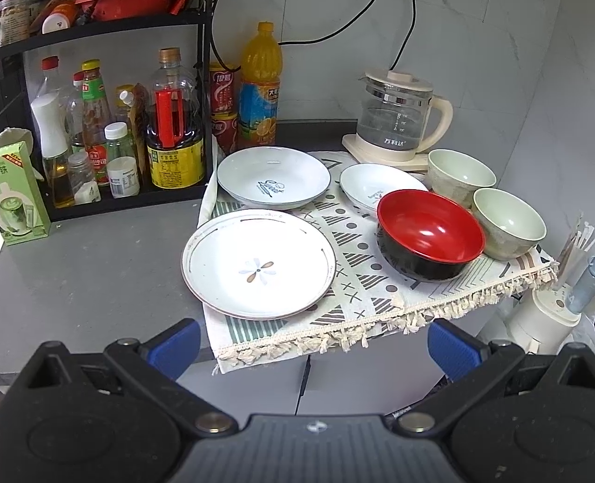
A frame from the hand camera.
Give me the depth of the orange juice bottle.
approx. 24.5 in

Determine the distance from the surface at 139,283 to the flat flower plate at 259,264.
approx. 6.7 in

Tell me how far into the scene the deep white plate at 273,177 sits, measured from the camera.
approx. 25.9 in

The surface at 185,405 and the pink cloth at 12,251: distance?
not visible

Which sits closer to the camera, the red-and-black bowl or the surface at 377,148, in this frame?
the red-and-black bowl

